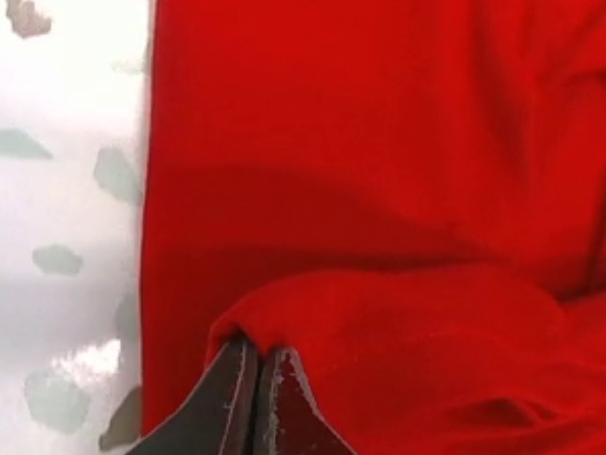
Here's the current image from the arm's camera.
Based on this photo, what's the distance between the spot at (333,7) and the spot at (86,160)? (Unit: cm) 7.0
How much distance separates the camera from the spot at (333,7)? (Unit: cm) 19.6
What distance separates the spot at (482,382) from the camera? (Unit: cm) 20.6
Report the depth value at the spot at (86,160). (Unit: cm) 18.7
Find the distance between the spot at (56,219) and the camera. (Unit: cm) 18.7
